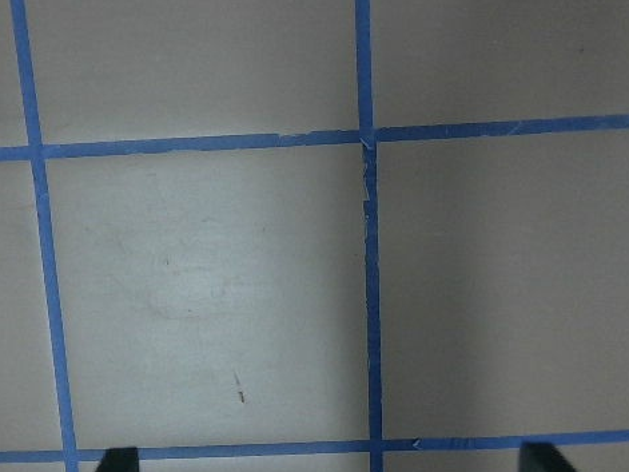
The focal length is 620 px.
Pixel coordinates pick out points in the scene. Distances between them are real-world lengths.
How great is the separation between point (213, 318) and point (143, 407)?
3.57 inches

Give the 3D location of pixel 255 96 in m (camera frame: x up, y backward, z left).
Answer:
(0.098, -0.435, 0.041)

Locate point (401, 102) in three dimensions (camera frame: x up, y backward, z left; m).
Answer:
(0.094, -0.439, -0.061)

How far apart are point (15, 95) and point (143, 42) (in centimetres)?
10.0

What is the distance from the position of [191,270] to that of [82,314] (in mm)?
91

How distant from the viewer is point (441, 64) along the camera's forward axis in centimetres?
43.5

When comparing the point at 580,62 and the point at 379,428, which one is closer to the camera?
the point at 580,62

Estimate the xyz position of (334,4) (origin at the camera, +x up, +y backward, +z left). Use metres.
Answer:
(0.158, -0.425, -0.014)

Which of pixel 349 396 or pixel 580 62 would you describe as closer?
pixel 580 62

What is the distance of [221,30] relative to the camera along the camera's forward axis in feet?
1.396

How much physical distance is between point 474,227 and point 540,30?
142 mm

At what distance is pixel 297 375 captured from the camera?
474mm

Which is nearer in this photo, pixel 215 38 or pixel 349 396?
pixel 215 38

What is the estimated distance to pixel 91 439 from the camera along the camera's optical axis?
478 mm

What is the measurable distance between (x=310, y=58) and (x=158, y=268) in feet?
0.615

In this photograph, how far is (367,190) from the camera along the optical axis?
17.71 inches

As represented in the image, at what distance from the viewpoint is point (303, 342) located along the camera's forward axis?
1.539 feet

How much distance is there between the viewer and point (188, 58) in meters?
0.428

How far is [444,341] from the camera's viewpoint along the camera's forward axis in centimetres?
47.2

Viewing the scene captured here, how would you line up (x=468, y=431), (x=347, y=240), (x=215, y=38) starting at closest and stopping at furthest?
(x=215, y=38) < (x=347, y=240) < (x=468, y=431)

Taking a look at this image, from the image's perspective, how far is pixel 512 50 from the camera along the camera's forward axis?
435 millimetres

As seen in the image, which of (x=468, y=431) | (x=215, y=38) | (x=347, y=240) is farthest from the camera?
(x=468, y=431)

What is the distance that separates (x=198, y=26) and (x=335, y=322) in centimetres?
23.5
